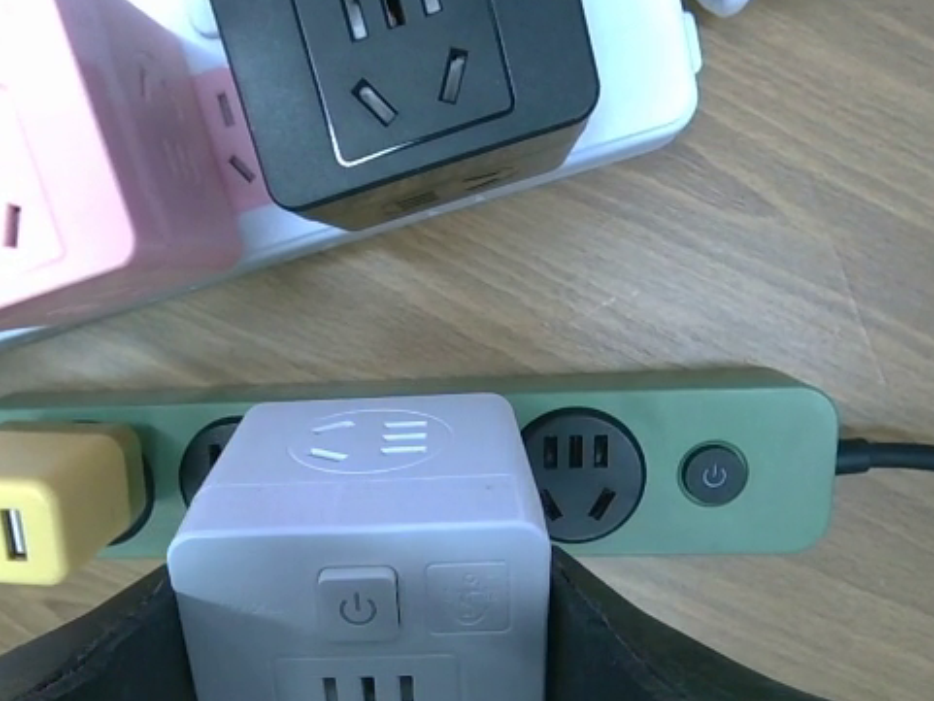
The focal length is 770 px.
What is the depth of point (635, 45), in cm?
17.4
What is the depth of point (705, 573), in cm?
23.5
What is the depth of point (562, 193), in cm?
21.1
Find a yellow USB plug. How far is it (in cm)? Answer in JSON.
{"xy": [4, 501], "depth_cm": 16.4}
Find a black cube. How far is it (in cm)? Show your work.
Location: (397, 82)
Edge pixels: (243, 111), (591, 111)
Size in pixels = 591 - 243 = 348 px
True size: about 5.8 cm
Depth = focal length * true size / size in pixels = 770 * 5.8 / 348 = 12.8 cm
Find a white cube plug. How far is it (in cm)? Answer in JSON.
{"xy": [364, 587], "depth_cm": 11.5}
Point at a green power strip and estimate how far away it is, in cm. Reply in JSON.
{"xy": [746, 472], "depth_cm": 19.9}
